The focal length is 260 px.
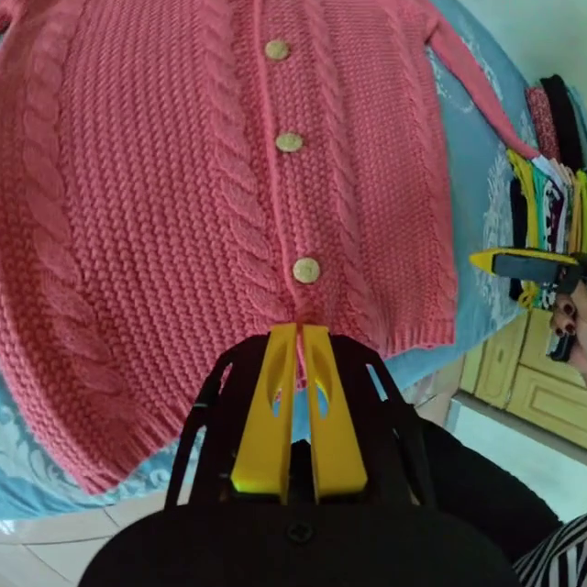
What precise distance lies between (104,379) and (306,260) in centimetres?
16.6

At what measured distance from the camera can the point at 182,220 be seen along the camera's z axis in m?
0.158

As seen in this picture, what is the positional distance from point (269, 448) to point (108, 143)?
19.5cm

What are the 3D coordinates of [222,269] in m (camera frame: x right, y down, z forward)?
(-0.048, -0.017, 0.173)

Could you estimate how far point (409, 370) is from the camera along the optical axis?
11.87 inches

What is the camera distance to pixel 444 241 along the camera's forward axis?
0.843 ft

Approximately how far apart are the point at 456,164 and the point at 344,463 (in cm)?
42.3

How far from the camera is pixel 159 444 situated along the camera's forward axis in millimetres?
159

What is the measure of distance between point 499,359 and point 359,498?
1.912 m

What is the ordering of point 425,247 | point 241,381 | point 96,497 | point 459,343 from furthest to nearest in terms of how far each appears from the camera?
point 459,343 → point 425,247 → point 96,497 → point 241,381

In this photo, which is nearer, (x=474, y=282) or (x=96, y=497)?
(x=96, y=497)

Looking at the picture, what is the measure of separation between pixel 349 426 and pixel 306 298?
132 millimetres

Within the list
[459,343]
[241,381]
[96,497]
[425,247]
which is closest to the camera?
[241,381]

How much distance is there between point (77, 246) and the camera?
0.415 ft

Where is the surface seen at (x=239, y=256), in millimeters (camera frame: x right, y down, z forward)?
(-37, -26, 176)

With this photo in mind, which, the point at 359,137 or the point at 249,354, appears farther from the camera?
the point at 359,137

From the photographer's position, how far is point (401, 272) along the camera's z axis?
24.2 centimetres

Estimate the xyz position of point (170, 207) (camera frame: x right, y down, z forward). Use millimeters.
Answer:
(-78, -57, 153)

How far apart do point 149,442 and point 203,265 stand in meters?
0.139

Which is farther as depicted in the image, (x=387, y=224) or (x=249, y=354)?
(x=387, y=224)

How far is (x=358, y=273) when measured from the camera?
0.216m

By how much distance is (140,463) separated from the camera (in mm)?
161

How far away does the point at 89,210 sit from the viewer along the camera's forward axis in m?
0.129
